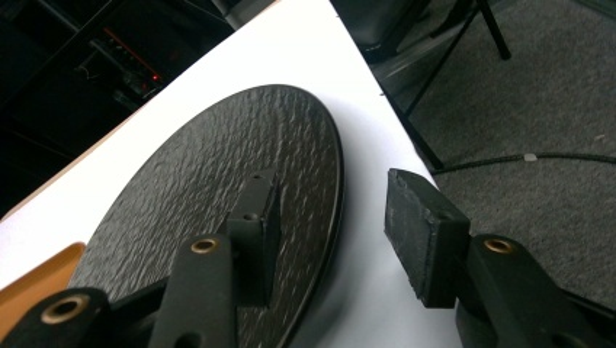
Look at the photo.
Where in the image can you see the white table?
(305, 50)
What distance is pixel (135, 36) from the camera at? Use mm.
1854 mm
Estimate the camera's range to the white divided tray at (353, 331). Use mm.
I can't see the white divided tray here.
